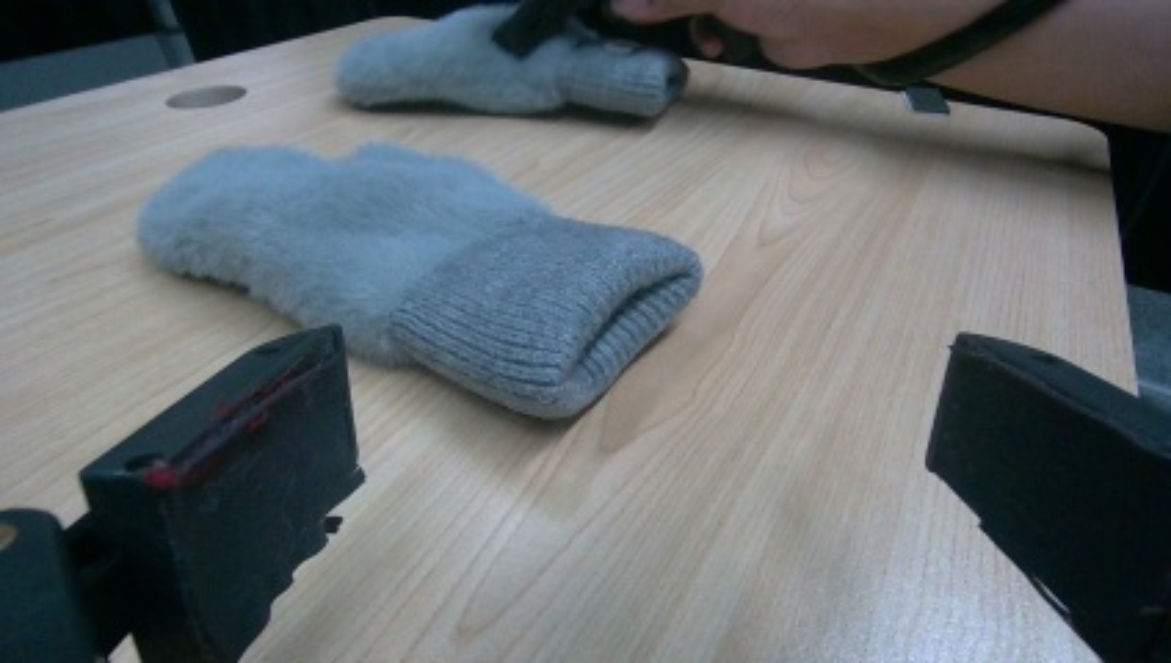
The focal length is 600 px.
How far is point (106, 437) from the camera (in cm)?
17.1
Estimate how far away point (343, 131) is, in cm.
35.8
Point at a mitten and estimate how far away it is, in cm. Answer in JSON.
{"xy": [437, 62], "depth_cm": 35.9}
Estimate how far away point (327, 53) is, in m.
0.497
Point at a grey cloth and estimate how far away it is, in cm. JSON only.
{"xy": [385, 241], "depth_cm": 21.2}
